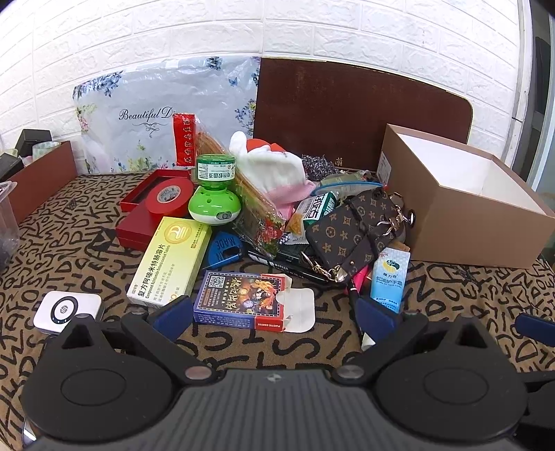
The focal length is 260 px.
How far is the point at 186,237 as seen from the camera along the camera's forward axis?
0.979 feet

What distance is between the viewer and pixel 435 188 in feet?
0.863

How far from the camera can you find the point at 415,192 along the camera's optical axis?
324 millimetres

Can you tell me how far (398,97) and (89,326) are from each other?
590 millimetres

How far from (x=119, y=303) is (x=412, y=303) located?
348 millimetres

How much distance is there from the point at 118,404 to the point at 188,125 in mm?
397

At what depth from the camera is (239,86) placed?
0.455 m

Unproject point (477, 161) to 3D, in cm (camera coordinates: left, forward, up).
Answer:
(-49.3, 45.8, 17.8)

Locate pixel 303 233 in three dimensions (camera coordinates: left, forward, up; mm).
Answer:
(-35, 300, 2)

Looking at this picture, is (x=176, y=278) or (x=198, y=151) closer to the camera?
(x=176, y=278)

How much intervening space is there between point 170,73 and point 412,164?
0.497 m

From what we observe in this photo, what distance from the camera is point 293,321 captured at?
0.251 m

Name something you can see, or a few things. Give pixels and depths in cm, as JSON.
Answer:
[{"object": "red case", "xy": [139, 222], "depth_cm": 32.8}, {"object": "dark brown board", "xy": [361, 111], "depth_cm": 46.9}, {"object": "blue tag", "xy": [225, 248], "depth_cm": 32.0}]

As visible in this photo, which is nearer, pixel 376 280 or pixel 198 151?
pixel 376 280

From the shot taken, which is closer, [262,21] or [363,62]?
[262,21]

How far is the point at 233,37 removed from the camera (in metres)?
0.417

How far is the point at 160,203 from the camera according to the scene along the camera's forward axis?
1.084 feet

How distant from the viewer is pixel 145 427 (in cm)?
3.7
